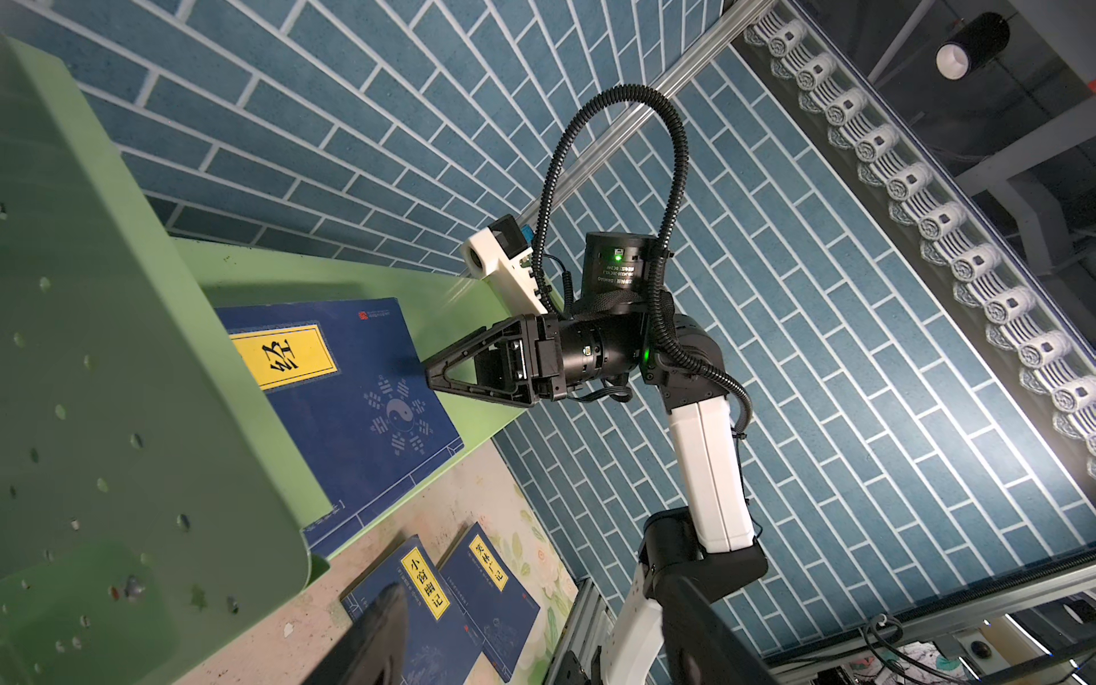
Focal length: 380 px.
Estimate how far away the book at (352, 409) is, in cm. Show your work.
Physical size ≈ 13.2 cm
Edges: (311, 303), (390, 506)
Apparent size = √((390 − 311)² + (506 − 303)²) = 218 px
Depth = focal length × physical size / apparent size = 380 × 13.2 / 218 = 23.0 cm
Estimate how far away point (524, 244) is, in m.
0.306
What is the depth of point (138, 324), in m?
0.122
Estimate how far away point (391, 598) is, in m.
0.078
